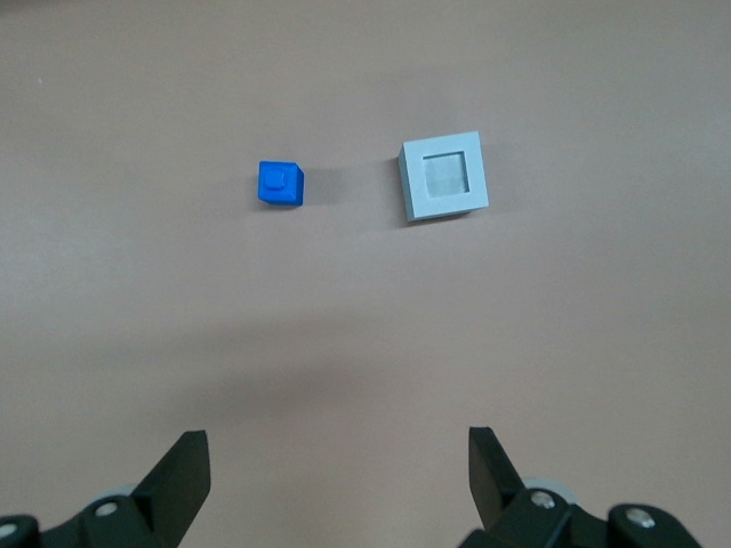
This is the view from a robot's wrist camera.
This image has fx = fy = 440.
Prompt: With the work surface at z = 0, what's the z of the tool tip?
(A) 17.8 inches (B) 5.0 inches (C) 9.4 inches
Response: (A)

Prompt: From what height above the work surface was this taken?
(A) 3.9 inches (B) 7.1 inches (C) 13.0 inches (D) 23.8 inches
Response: (D)

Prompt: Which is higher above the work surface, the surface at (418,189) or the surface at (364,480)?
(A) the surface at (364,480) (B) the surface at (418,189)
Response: (B)

